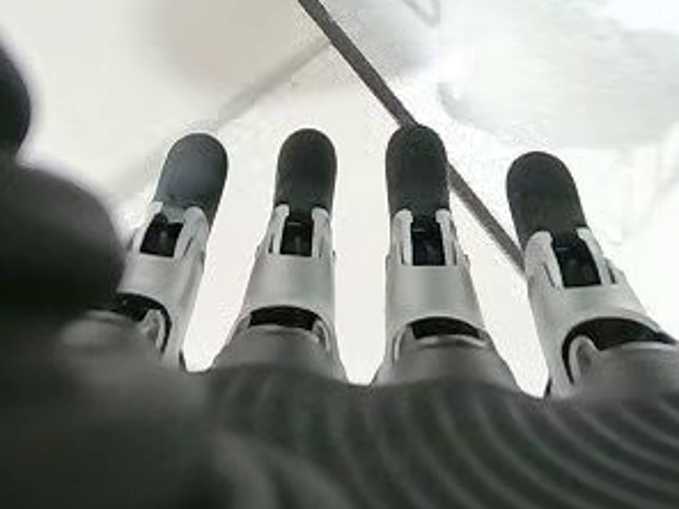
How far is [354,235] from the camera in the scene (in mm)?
398

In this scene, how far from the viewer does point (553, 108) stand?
0.59 metres

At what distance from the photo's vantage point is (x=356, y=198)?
419 millimetres

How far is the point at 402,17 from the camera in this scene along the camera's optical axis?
22.94 inches

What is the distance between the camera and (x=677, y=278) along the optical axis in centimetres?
63.4

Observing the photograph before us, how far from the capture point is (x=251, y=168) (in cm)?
34.7

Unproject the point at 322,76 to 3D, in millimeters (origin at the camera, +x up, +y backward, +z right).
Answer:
(122, -456, -12)

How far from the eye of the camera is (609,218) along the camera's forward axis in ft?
2.04

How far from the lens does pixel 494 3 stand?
1.844 ft

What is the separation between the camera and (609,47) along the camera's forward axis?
21.95 inches
